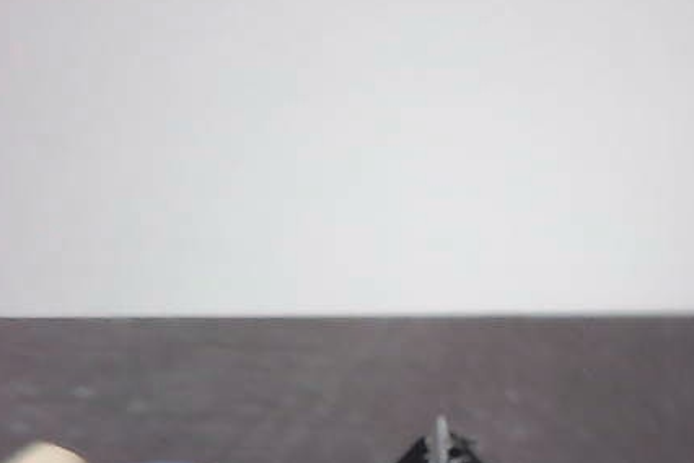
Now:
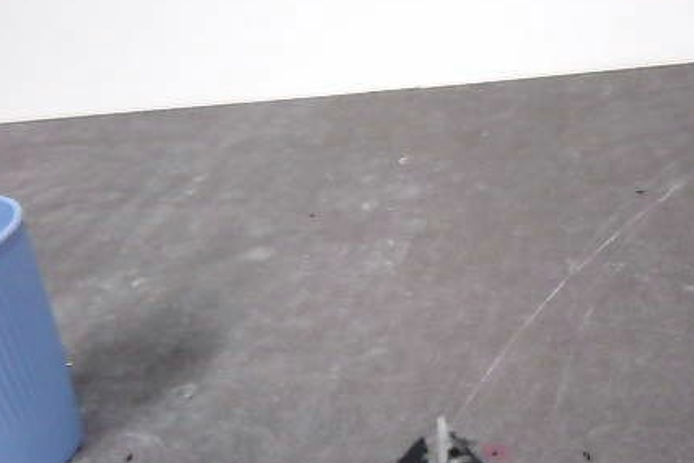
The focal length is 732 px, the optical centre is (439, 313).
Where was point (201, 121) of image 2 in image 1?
[329, 333]
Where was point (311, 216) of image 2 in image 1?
hidden
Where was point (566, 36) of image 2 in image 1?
[664, 285]
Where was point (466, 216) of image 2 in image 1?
out of view
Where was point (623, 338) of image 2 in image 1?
out of view
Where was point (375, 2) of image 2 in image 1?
[493, 246]
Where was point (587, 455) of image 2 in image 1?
out of view
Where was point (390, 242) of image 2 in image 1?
out of view
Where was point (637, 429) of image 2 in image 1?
out of view
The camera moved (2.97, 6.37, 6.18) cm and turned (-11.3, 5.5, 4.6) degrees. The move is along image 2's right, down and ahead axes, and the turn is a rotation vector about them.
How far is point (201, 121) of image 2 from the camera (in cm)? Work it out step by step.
Match in image 1: (329, 333)
Lens distortion: small
With the camera's turn undone = (329, 333) rotated by (11.3, -5.5, -4.6) degrees = (250, 198)
Disparity in y = 198 - 121 = 77 px
Pixels from centre = 198 - 313 = -115 px
Depth = (focal length · move down - pixels from centre · move ahead) / disparity = (732 · 6.37 - (-115) · 6.18) / 77 = (4662.84 - (-710.7)) / 77 = 5373.54 / 77 = 69.8 cm
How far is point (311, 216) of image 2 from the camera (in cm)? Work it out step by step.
Match in image 1: hidden, so can't triangulate
Depth by eye ≈ 49.8 cm
